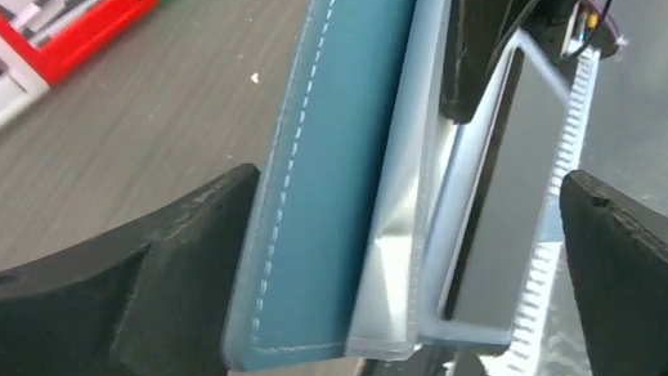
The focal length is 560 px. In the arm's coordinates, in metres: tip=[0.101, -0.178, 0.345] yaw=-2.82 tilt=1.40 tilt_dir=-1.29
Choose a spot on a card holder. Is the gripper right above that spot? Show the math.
Card holder: pixel (336, 117)
Spot straight below the gripper: (408, 174)
Gap right in the image ≈ -0.023 m
Gap up in the image ≈ -0.009 m, ignoring height (the point only appears above the landing spot because of the viewpoint)
Image right, in the arm's axes = (cos(yaw), sin(yaw)) = (cos(-2.82), sin(-2.82)) = (-0.949, -0.316)
Image up, in the arm's axes = (-sin(yaw), cos(yaw)) = (0.316, -0.949)
Move = gap right · image right + gap up · image up = -0.023 · (-0.949, -0.316) + (-0.009) · (0.316, -0.949) = (0.019, 0.016) m
New position = tip + move = (0.101, -0.178) + (0.019, 0.016) = (0.120, -0.162) m
Length of the move = √(0.019² + 0.016²) = 0.025 m
Lined up (within 0.02 m)? 0.025 ≥ 0.02, so no
